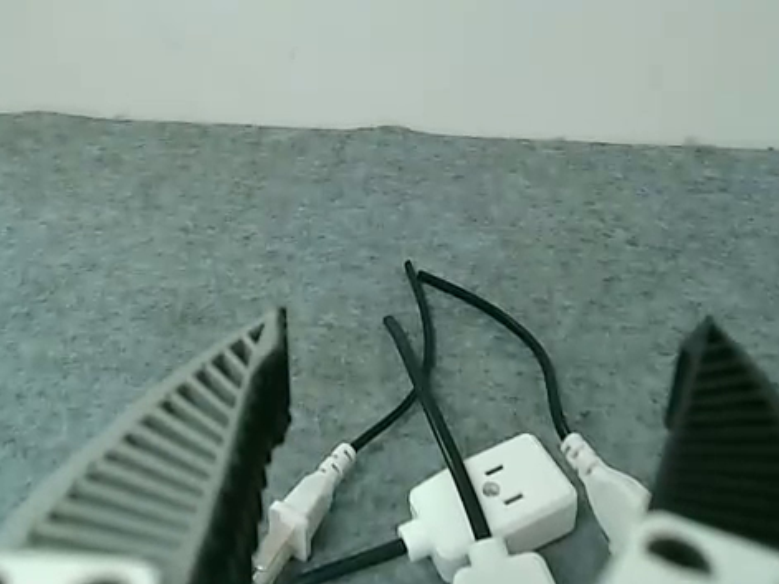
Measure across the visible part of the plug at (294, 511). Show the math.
Actual size ≈ 1.7 cm
Opposite edges: (275, 503), (320, 524)
Size in the image = sqrt((320 - 275)^2 + (524 - 503)^2) = 50 px
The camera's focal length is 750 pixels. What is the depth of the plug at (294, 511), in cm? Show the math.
Distance from the camera = focal length * actual size / size in the image = 750 * 1.7 / 50 = 25.5 cm
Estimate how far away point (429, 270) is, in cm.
36.8
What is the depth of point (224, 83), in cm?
50.0
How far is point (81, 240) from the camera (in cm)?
40.2
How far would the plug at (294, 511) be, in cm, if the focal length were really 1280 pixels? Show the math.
Distance from the camera = focal length * actual size / size in the image = 1280 * 1.7 / 50 = 43.5 cm
